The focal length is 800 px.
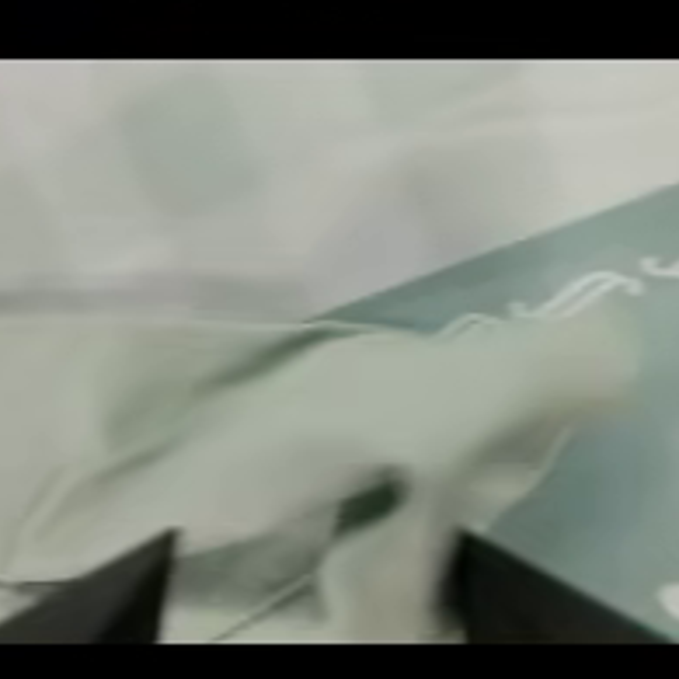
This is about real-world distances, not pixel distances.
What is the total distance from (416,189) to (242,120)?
0.056 m

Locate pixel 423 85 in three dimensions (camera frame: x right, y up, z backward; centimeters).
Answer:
(2.2, 6.7, -21.9)

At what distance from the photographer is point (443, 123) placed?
0.220m

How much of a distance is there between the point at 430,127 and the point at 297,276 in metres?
0.058

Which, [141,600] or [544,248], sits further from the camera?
[544,248]

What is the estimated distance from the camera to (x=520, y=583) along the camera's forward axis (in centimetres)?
15.6

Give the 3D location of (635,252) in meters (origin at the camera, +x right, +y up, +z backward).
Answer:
(0.076, 0.022, -0.210)

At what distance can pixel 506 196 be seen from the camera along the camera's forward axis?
0.218 m

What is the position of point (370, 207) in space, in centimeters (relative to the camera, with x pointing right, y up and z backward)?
(0.9, 3.8, -23.1)

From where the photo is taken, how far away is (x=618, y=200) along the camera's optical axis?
0.209m

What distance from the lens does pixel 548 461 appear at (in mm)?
228

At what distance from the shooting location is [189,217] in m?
0.251

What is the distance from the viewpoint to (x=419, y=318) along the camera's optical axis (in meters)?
0.234

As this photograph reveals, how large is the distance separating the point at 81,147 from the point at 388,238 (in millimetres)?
105

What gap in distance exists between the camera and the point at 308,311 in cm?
24.5

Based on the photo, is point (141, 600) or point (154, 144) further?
point (154, 144)

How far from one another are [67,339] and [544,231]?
0.532 feet

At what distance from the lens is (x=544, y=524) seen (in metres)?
0.233

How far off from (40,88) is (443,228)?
0.137 metres

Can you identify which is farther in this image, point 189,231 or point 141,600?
point 189,231

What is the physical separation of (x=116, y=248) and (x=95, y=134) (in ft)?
0.119
